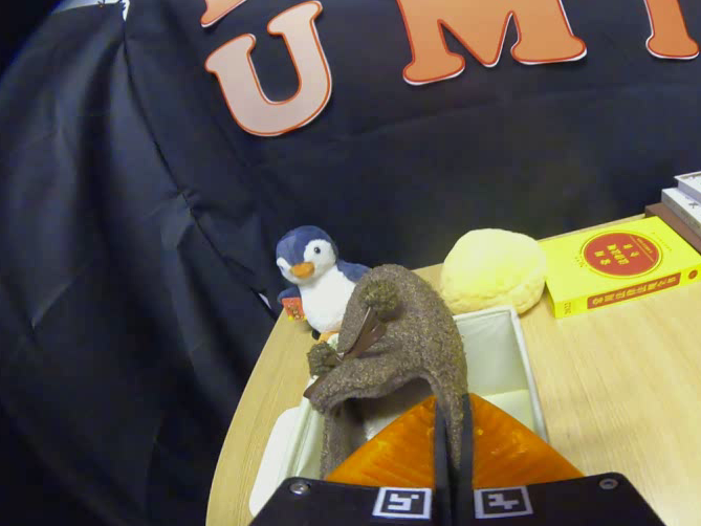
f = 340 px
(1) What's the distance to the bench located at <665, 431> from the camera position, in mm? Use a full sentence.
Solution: The distance from the camera to the bench located at <665, 431> is 198 mm.
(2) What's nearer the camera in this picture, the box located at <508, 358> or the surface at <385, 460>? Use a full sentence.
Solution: For the box located at <508, 358> versus the surface at <385, 460>, closer to the camera is the surface at <385, 460>.
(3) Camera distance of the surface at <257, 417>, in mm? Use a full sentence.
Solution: In camera coordinates, the surface at <257, 417> has a depth of 515 mm.
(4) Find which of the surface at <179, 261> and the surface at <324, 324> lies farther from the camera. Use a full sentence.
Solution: Of the surface at <179, 261> and the surface at <324, 324>, the more distant from the viewpoint is the surface at <179, 261>.
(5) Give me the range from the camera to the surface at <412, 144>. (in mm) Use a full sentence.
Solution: In camera coordinates, the surface at <412, 144> has a depth of 636 mm.
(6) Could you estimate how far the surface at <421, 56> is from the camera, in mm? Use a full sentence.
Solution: The surface at <421, 56> sits 518 mm from the camera.
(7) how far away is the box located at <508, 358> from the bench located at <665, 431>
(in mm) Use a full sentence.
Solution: distance from the bench located at <665, 431> to the box located at <508, 358> is roughly 208 mm
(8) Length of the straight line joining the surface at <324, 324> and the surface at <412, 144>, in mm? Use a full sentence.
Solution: The Euclidean distance from the surface at <324, 324> to the surface at <412, 144> measures 422 mm.
